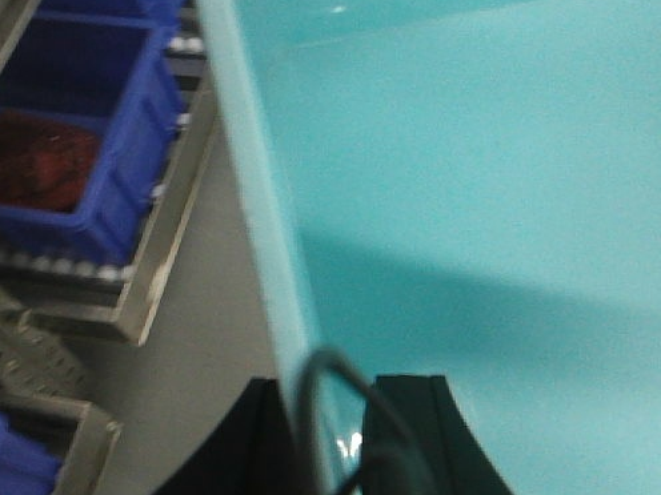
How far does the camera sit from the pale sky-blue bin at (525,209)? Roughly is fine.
20 cm

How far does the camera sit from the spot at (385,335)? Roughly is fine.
21 cm

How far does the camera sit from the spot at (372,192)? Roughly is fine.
21 cm

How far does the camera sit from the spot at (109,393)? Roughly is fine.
111 cm

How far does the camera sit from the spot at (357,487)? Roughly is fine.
9 cm

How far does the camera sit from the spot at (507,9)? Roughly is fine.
22 cm

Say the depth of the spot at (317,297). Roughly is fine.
21 cm

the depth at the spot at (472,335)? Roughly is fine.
20 cm

